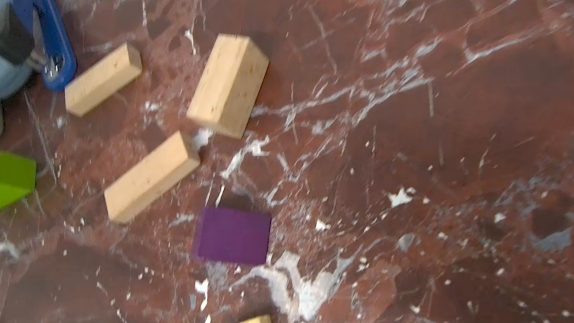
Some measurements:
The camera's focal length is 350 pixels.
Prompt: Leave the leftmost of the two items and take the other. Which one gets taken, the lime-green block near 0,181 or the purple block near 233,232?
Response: the purple block

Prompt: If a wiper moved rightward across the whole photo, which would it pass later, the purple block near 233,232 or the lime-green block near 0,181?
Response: the purple block

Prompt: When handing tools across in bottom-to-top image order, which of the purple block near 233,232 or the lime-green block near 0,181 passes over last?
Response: the lime-green block

